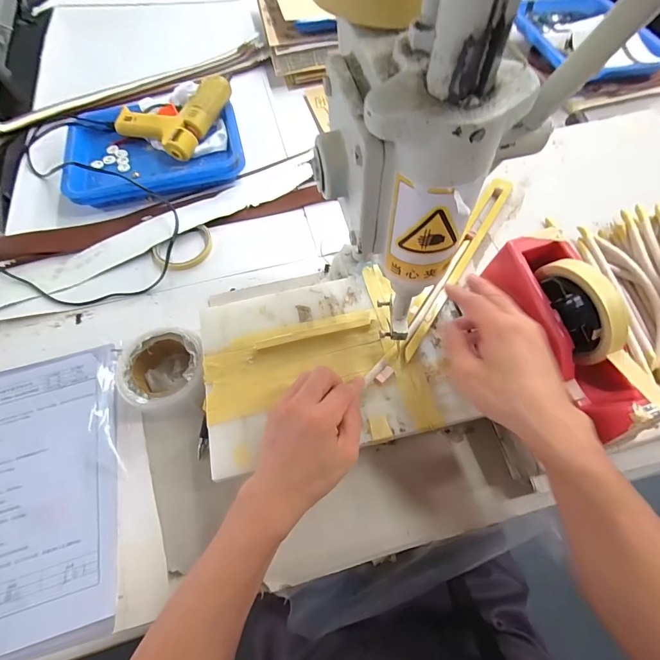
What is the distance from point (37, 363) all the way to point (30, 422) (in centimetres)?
8.4

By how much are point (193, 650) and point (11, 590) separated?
0.768ft

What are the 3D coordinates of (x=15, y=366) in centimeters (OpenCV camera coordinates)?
(-41.2, 4.7, 48.4)

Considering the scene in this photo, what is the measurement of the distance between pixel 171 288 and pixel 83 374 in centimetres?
15.6

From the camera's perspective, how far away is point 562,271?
12.85 inches

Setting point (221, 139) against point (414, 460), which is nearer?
point (414, 460)

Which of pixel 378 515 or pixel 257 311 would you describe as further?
pixel 257 311

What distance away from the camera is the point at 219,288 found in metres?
0.531

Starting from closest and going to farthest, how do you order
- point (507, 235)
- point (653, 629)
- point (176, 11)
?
point (653, 629)
point (507, 235)
point (176, 11)

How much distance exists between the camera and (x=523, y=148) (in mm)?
261

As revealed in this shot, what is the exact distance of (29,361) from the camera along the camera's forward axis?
48.7 centimetres

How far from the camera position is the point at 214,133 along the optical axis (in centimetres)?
62.7

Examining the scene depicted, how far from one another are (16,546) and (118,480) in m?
0.111

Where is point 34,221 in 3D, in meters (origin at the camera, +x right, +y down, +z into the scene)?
(-0.468, -0.171, 0.586)

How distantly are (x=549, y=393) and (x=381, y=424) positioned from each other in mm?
155

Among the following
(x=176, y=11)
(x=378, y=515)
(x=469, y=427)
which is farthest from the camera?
(x=176, y=11)

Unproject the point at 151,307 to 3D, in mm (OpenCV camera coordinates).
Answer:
(-249, -32, 515)

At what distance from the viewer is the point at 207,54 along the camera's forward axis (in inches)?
32.14

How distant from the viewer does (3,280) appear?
20.63 inches

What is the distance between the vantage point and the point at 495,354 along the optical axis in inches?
11.61

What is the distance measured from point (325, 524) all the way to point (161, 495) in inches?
7.18

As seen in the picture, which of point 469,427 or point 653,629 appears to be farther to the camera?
point 469,427

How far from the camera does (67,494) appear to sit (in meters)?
0.406
